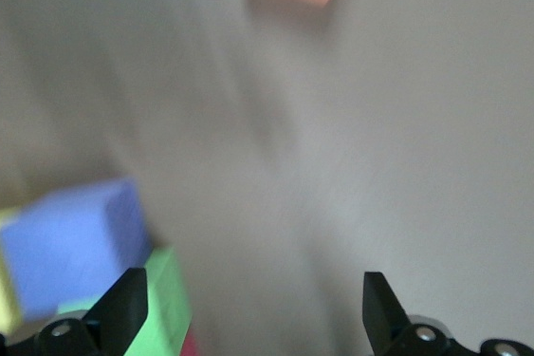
**Is the purple block @ (68, 246) to be moved right or left in the image to line up with the gripper, which stays still?
A. left
B. right**
B. right

**which way must the green block @ (153, 355) travel sideways to end up centred in the photo?
A. left
B. right**
B. right

**Is the purple block @ (68, 246) down or up from the green block @ (153, 355), going by the image?
A. up
B. down**
A. up

